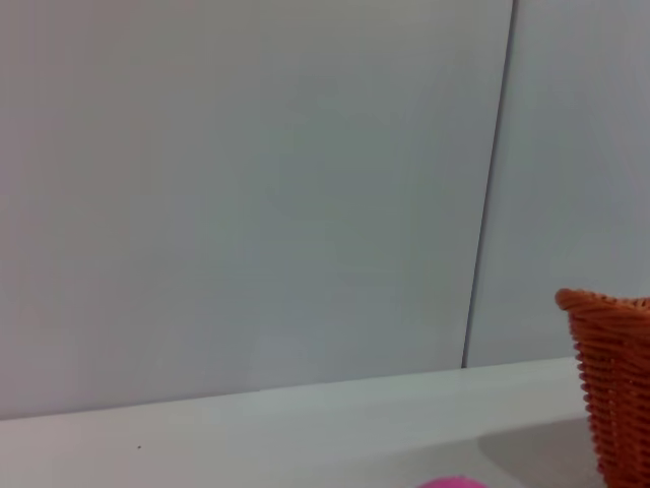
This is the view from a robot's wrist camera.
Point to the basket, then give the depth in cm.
(614,386), 45.6 cm
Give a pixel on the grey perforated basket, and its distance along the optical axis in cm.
This image doesn't seem to have a grey perforated basket in it.
